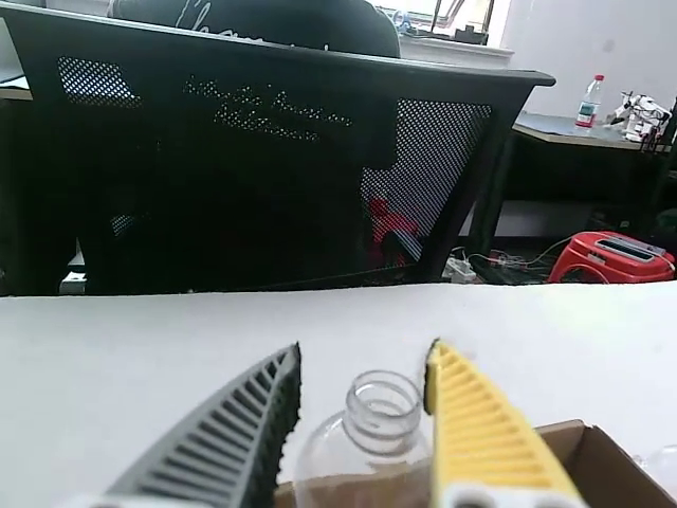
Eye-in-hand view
[request] between the point at (433,50) and the point at (124,319) which is further from camera
Use a full sentence.
[reply] Comparing the point at (433,50) with the point at (124,319), the object at greater depth is the point at (433,50).
[request] Which is the more faraway one, the point at (656,116) or the point at (618,204)? Use a full sentence.
[reply] Comparing the point at (656,116) with the point at (618,204), the object at greater depth is the point at (618,204).
[request] depth check: the point at (166,272) vs the point at (544,329), which is farther
Use a full sentence.
[reply] Comparing the point at (166,272) with the point at (544,329), the object at greater depth is the point at (166,272).
[request] Please estimate how far the point at (544,329) lies from the point at (379,204). Use a full sentence.
[reply] A straight line from the point at (544,329) to the point at (379,204) would be 21.2 centimetres long.
[request] How far apart, point to point, are the point at (618,204) and the point at (656,116)? Use a full sentence.
[reply] The point at (656,116) lies at a distance from the point at (618,204) of about 48.7 centimetres.
[request] Find the distance between the point at (379,204) and the camera. Use a full sentence.
[reply] Looking through the camera, the point at (379,204) is about 51.2 centimetres away.
